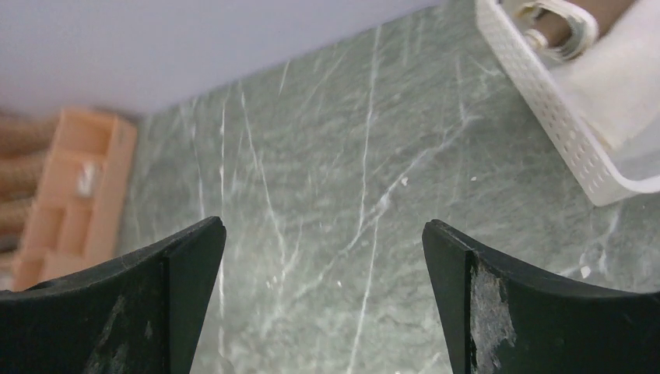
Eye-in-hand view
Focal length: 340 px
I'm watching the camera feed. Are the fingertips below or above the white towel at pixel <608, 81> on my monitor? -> below
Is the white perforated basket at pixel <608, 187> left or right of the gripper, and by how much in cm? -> right 23 cm
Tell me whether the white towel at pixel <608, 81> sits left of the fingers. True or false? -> false
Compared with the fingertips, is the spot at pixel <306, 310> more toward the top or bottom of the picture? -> bottom
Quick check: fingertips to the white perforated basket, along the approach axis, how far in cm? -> approx. 10 cm
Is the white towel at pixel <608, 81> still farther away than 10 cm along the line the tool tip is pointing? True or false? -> true
